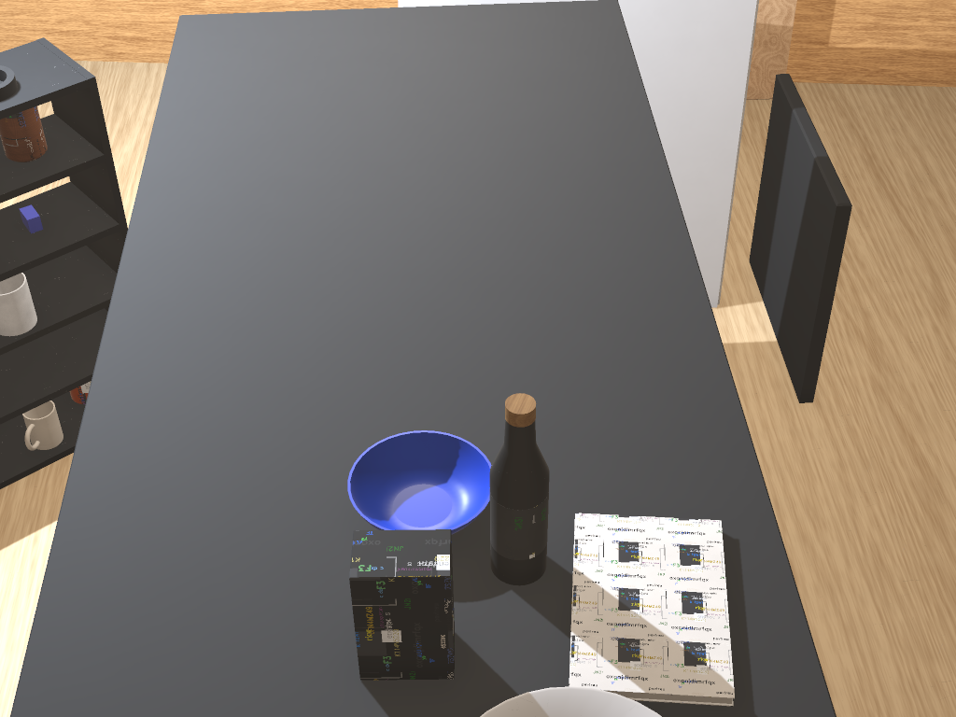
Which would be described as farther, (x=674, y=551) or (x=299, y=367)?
(x=299, y=367)

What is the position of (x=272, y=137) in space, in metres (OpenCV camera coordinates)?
(-0.322, -0.345, 2.134)

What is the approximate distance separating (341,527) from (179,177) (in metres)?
0.771

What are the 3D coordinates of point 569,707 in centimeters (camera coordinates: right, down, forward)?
(8.8, 33.3, 130.2)

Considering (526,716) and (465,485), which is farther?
(465,485)

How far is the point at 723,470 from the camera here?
1.563 m

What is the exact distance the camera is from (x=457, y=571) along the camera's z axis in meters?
1.452

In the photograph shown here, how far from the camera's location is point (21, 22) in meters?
4.149

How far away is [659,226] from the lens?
193.7 cm

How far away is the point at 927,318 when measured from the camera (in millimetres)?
3200

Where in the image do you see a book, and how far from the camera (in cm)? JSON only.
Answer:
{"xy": [651, 610], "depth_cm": 139.3}

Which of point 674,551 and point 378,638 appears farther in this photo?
point 674,551

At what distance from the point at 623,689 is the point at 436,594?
213 mm

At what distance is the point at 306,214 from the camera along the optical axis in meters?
1.970

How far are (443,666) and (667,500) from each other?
0.344 meters

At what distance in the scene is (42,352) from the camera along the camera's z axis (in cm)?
287.0

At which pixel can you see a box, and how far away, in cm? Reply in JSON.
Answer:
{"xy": [403, 604], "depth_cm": 127.1}

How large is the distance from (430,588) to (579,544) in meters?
0.255

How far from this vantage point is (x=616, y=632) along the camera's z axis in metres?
1.371
